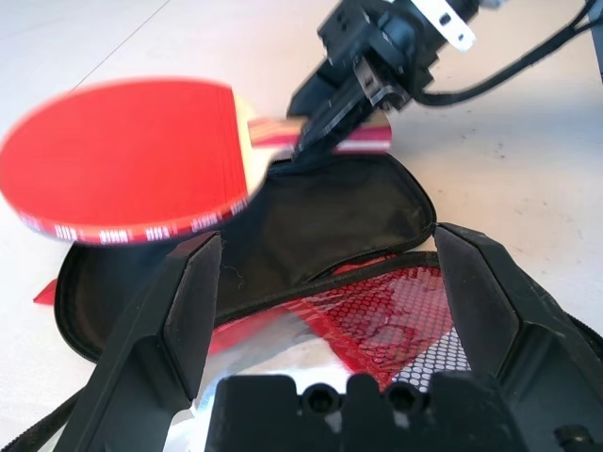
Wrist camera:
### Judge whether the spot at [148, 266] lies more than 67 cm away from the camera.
no

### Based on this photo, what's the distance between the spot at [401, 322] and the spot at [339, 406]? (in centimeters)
about 16.3 cm

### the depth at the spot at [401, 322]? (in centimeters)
about 21.5 cm

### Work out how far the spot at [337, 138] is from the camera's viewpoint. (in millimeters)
about 276 mm

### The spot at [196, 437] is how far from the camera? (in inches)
about 7.7 in

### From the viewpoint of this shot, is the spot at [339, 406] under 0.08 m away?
yes

